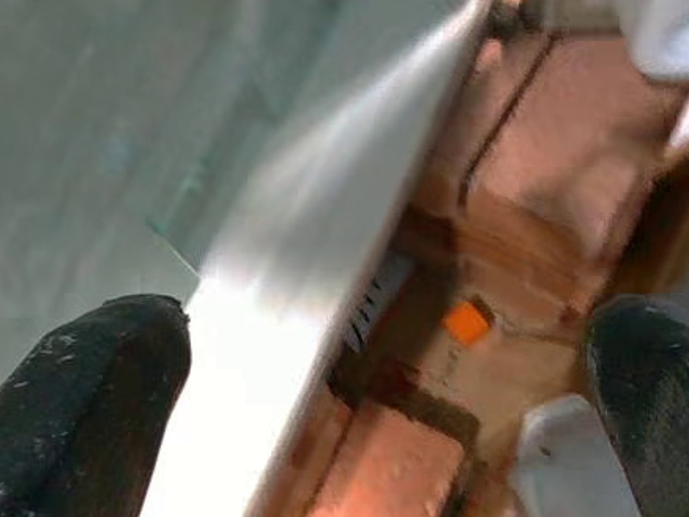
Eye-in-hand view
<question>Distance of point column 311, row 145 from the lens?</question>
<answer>381 mm</answer>
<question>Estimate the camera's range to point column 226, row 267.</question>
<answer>360 mm</answer>
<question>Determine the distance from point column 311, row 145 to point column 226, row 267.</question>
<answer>87 mm</answer>
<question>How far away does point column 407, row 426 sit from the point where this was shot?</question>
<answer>490 mm</answer>
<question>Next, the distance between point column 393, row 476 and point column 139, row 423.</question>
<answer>426 mm</answer>
